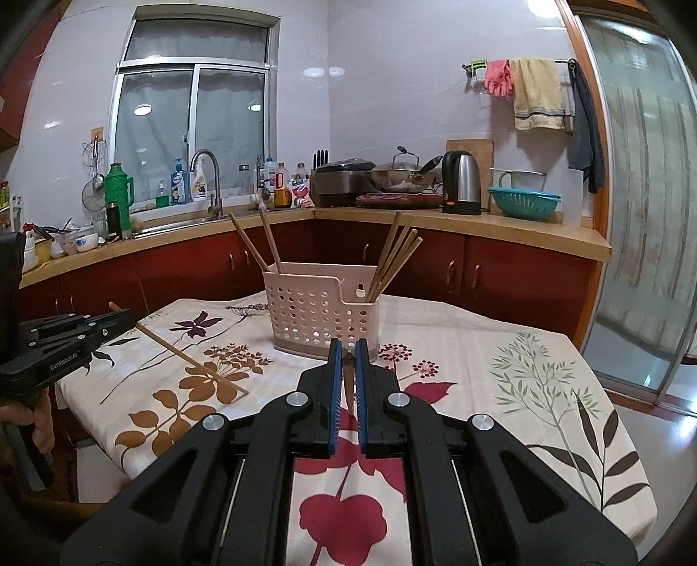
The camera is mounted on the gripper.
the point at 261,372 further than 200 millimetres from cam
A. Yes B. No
A
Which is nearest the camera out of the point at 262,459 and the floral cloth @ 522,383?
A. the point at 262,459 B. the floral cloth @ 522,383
A
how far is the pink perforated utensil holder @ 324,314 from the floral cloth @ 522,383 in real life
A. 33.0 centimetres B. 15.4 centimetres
A
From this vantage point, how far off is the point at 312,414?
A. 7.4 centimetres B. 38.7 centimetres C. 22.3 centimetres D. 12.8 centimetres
A
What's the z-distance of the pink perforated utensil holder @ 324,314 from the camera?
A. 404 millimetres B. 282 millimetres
A
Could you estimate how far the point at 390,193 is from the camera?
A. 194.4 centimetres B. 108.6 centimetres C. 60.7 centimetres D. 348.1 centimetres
B
